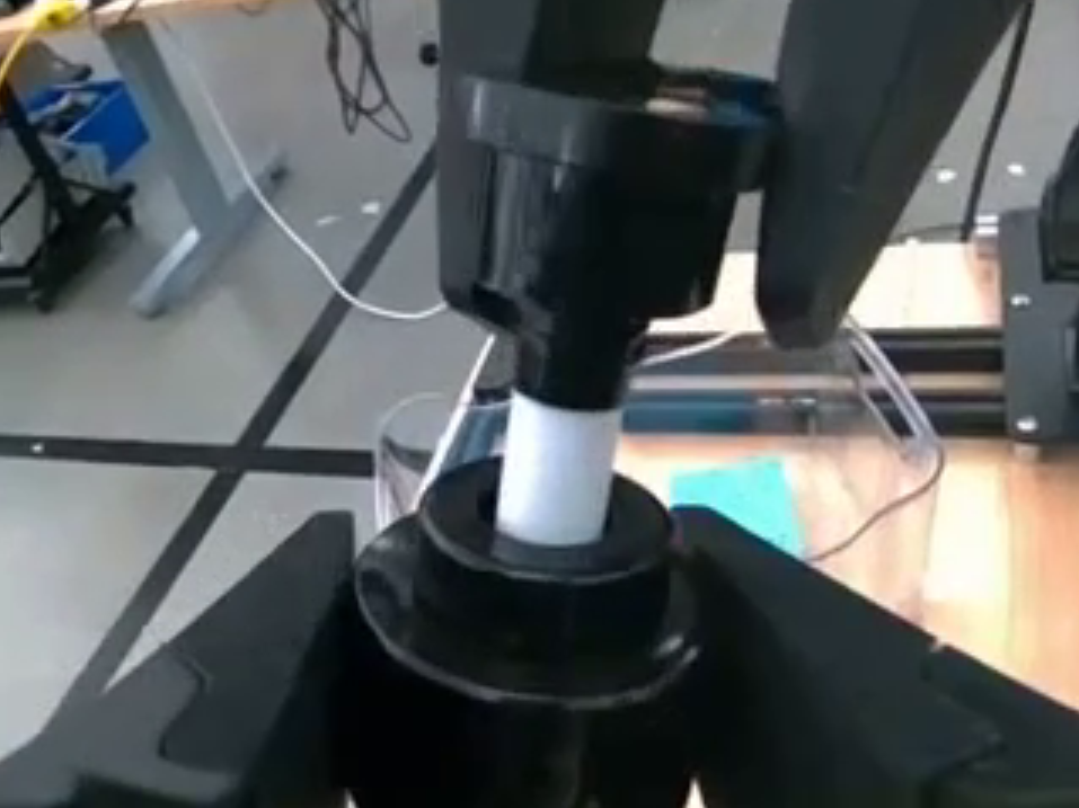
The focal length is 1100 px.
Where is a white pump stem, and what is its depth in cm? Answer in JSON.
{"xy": [556, 464], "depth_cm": 8.3}
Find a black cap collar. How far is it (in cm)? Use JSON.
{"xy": [522, 620], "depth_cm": 8.3}
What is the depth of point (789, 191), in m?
0.075
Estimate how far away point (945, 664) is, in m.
0.073
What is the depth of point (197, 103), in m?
2.923
